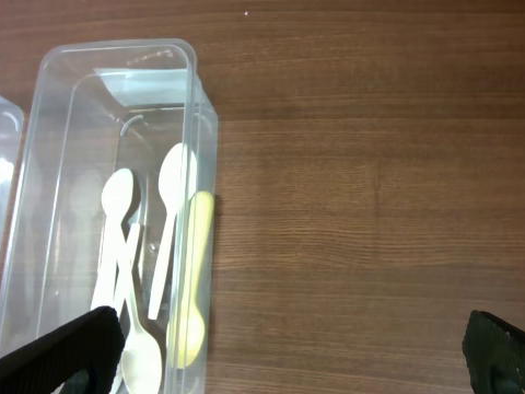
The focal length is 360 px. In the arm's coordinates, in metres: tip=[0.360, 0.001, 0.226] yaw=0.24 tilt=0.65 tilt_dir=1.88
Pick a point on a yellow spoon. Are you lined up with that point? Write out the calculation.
Yellow spoon: pixel (191, 324)
Going straight down, the gripper lands at: (307, 291)
Gap right in the picture ≈ -0.103 m
Gap up in the picture ≈ -0.029 m
Picture right, in the arm's axes = (cos(yaw), sin(yaw)) = (cos(0.24), sin(0.24)) = (0.971, 0.238)
Picture up, in the arm's axes = (-sin(yaw), cos(yaw)) = (-0.238, 0.971)
Move = gap right × picture right + gap up × picture up = -0.103 × (0.971, 0.238) + (-0.029) × (-0.238, 0.971) = (-0.093, -0.053) m
Target = tip + move = (0.360, 0.001) + (-0.093, -0.053) = (0.267, -0.052) m
Length of the move = √((-0.093)² + (-0.053)²) = 0.107 m
Lined up (within 0.02 m)? 0.107 ≥ 0.02, so no
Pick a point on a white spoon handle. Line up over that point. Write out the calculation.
White spoon handle: pixel (165, 244)
Going straight down, the gripper lands at: (307, 291)
Gap right in the picture ≈ -0.138 m
Gap up in the picture ≈ 0.043 m
Picture right, in the arm's axes = (cos(yaw), sin(yaw)) = (cos(0.24), sin(0.24)) = (0.971, 0.238)
Picture up, in the arm's axes = (-sin(yaw), cos(yaw)) = (-0.238, 0.971)
Move = gap right × picture right + gap up × picture up = -0.138 × (0.971, 0.238) + 0.043 × (-0.238, 0.971) = (-0.144, 0.009) m
Target = tip + move = (0.360, 0.001) + (-0.144, 0.009) = (0.216, 0.010) m
Length of the move = √((-0.144)² + 0.009²) = 0.144 m
Lined up already (within 0.02 m)? 0.144 ≥ 0.02, so no
